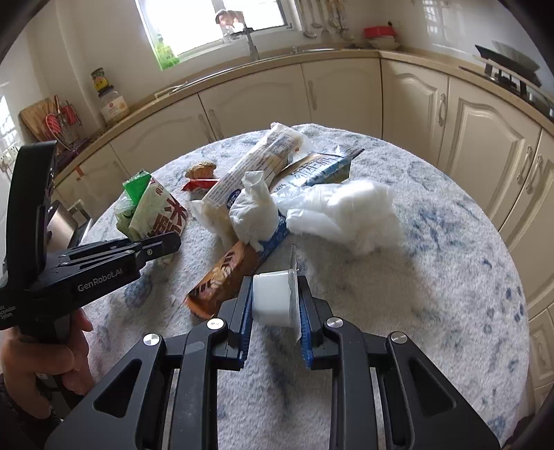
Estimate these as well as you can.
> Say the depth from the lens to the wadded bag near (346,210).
10.8 cm
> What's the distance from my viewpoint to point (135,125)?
61.1 cm
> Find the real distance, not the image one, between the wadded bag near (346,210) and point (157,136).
81.1 cm
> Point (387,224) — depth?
11.0 cm
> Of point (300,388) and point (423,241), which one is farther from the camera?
Point (423,241)
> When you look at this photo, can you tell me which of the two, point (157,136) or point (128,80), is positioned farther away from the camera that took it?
Point (128,80)
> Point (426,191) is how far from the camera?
15.0 cm
